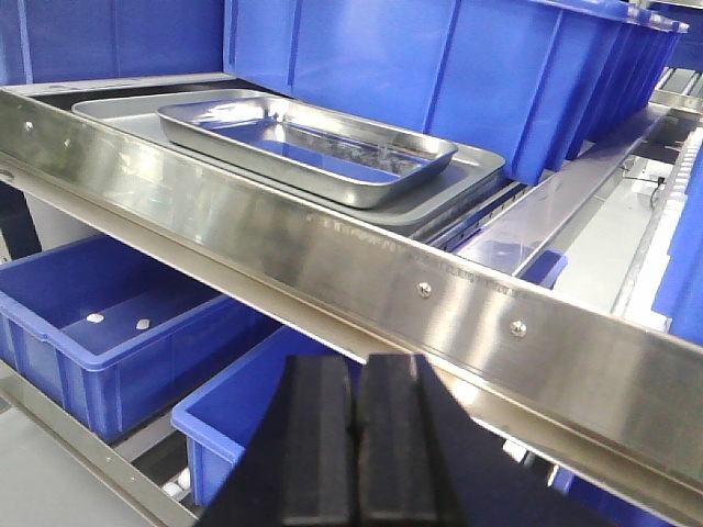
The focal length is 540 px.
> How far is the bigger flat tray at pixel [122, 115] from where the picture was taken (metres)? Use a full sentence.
The estimated depth of the bigger flat tray at pixel [122, 115] from the camera is 0.529 metres.
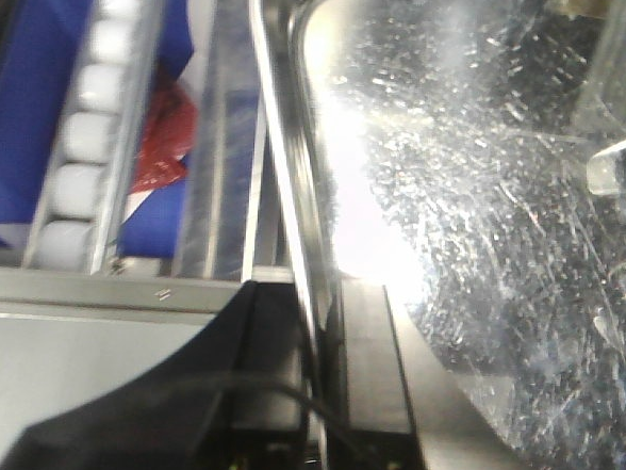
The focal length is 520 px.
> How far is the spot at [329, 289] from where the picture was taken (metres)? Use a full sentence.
The estimated depth of the spot at [329, 289] from the camera is 0.110 metres.
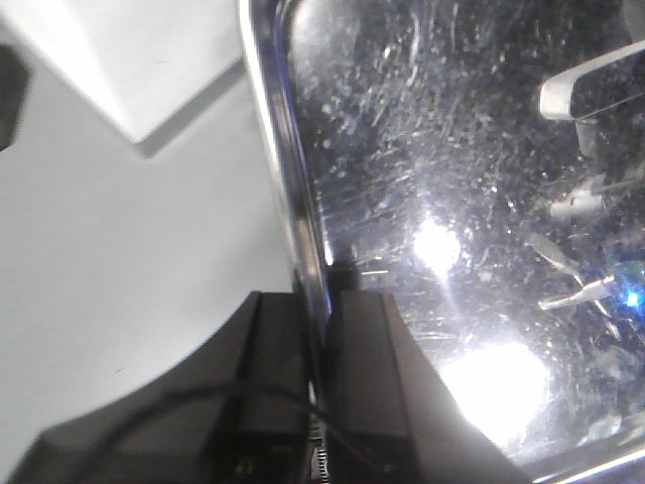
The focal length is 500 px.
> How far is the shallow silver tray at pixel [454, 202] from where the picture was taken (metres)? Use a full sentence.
The estimated depth of the shallow silver tray at pixel [454, 202] from the camera is 0.163 metres.
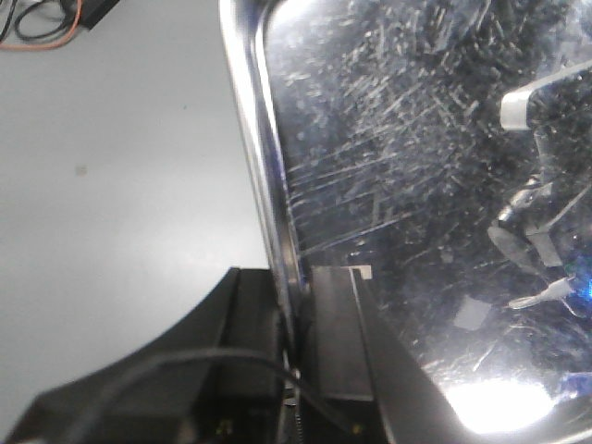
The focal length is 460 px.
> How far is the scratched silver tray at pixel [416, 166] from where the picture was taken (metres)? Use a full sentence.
The estimated depth of the scratched silver tray at pixel [416, 166] from the camera is 0.139 metres.
